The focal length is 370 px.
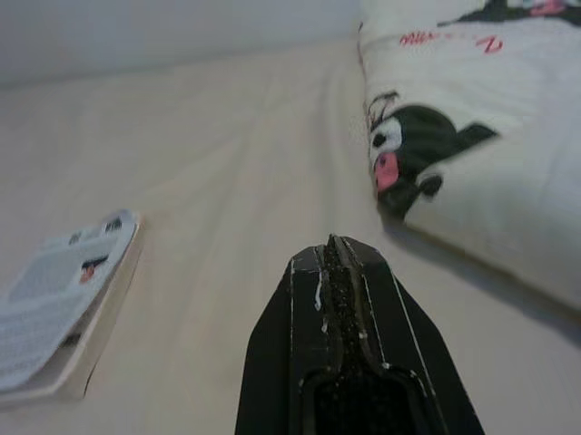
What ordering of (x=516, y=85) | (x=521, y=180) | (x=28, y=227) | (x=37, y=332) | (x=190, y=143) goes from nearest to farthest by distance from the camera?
(x=521, y=180)
(x=37, y=332)
(x=516, y=85)
(x=28, y=227)
(x=190, y=143)

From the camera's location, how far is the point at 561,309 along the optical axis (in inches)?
8.64

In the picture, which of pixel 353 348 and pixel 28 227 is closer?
pixel 353 348

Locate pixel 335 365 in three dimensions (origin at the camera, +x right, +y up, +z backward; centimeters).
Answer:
(0.6, -2.4, -6.1)

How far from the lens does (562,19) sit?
1.414 ft

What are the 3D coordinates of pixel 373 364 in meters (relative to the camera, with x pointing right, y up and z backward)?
(0.012, -0.024, -0.060)

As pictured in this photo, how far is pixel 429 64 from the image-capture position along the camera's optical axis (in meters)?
0.406

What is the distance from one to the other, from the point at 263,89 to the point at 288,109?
0.371ft

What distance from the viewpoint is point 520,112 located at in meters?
0.297

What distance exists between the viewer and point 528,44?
15.63 inches

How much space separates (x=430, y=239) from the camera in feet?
0.910

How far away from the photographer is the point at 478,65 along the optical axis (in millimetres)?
380

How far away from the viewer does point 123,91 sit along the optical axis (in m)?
0.800

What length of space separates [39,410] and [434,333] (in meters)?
0.291

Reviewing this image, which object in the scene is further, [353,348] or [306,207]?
[306,207]

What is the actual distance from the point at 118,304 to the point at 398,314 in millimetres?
291

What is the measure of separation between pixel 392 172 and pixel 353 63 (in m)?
0.374

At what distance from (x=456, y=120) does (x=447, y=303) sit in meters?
0.153

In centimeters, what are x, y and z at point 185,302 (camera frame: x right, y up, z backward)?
(-8.7, -6.6, -29.2)

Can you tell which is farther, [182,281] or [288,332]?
[182,281]

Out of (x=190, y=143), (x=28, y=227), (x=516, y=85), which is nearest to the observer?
(x=516, y=85)

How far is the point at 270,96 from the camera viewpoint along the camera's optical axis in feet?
1.884

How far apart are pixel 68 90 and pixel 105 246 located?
0.700 metres
